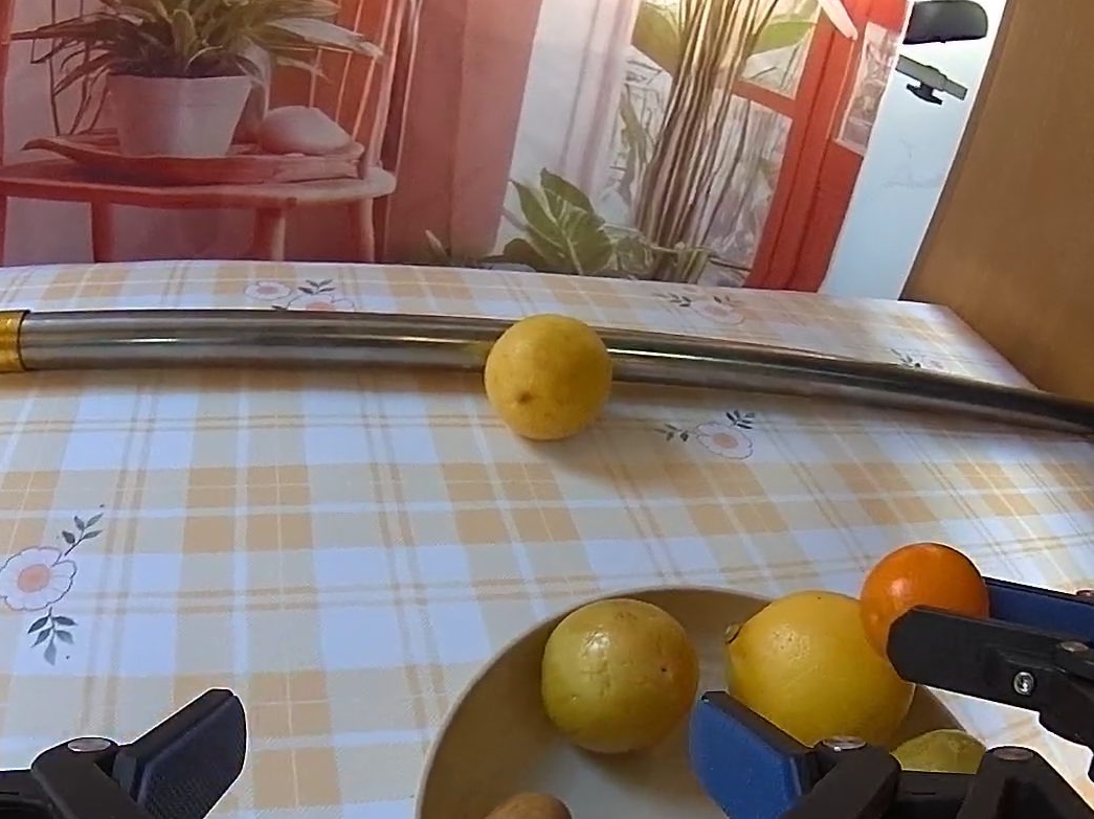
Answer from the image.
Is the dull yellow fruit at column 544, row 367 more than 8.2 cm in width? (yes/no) No.
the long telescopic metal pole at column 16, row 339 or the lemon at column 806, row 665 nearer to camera The lemon.
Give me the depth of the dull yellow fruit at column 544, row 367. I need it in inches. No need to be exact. Approx. 13 in.
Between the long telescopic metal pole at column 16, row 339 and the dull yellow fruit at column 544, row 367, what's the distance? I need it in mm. Approx. 248 mm.
